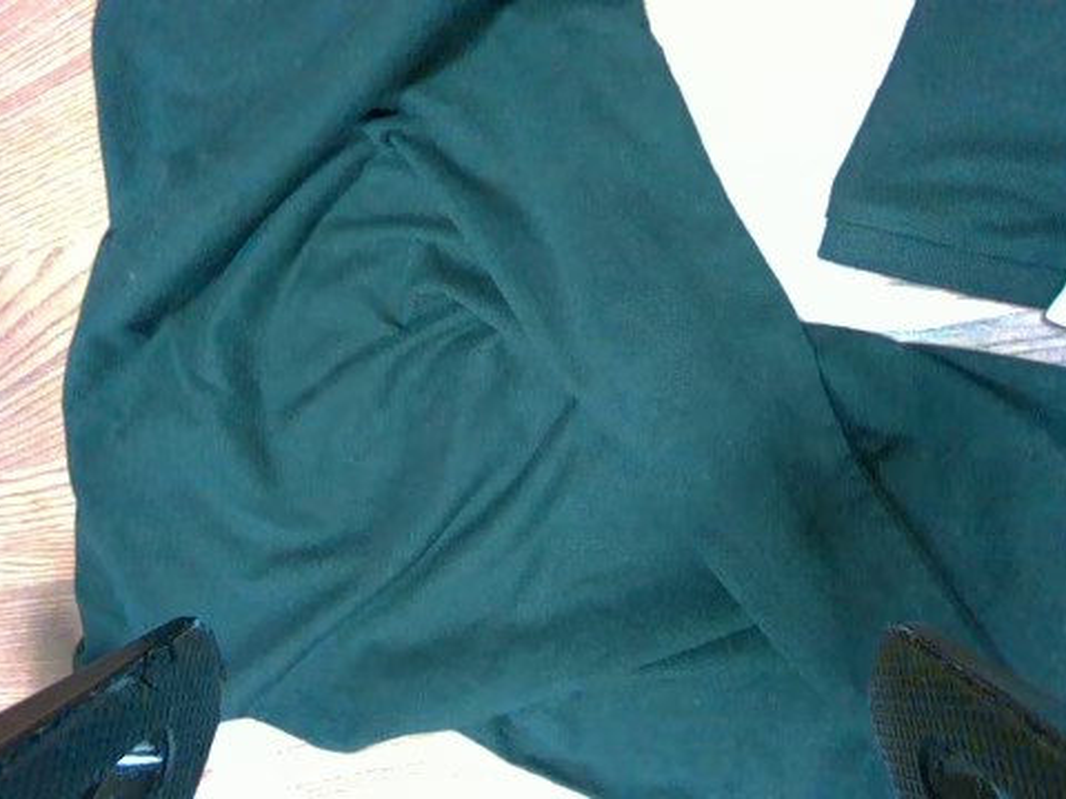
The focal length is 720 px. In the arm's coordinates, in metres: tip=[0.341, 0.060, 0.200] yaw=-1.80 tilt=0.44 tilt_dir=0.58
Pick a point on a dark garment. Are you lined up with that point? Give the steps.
Dark garment: pixel (547, 507)
Spot straight below the gripper: (715, 421)
Offset right in the picture ≈ -0.072 m
Offset up in the picture ≈ -0.043 m
Picture right, in the arm's axes = (cos(yaw), sin(yaw)) = (cos(-1.80), sin(-1.80)) = (-0.227, -0.974)
Picture up, in the arm's axes = (-sin(yaw), cos(yaw)) = (0.974, -0.227)
Move = offset right × picture right + offset up × picture up = -0.072 × (-0.227, -0.974) + (-0.043) × (0.974, -0.227) = (-0.026, 0.080) m
New position = tip + move = (0.341, 0.060) + (-0.026, 0.080) = (0.315, 0.140) m
Distance to move = √((-0.026)² + 0.080²) = 0.084 m
Lined up (within 0.02 m)? 0.084 ≥ 0.02, so no
